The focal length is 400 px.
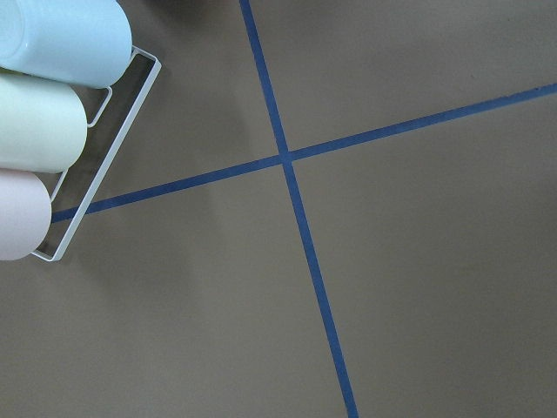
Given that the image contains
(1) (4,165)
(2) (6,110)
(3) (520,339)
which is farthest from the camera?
(3) (520,339)

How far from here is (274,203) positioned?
1.331ft

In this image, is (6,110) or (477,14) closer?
(6,110)

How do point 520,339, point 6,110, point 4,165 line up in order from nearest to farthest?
1. point 6,110
2. point 4,165
3. point 520,339

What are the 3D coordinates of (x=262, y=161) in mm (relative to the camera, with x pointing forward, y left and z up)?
(408, 17, 50)

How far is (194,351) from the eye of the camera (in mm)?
397

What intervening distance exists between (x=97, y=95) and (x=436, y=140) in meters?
0.346

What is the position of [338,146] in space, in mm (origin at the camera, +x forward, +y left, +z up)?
(408, -60, 65)

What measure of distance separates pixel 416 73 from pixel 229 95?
19.2cm

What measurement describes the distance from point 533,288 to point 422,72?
9.52 inches

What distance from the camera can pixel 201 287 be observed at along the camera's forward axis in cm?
40.1

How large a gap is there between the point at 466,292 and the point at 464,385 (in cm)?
9.0

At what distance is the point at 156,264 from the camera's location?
40.3 cm

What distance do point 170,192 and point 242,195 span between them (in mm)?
73

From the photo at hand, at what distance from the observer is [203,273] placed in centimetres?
40.2

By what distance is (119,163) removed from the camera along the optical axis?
409 mm

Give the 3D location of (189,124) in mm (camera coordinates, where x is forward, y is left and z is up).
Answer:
(411, 91, 89)

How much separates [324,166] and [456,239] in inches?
5.90

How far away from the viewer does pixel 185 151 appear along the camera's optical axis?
40.9cm

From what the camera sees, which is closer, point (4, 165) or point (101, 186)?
point (4, 165)

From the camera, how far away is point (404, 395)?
1.291 ft

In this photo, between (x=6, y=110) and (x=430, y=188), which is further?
(x=430, y=188)

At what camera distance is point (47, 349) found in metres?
0.398
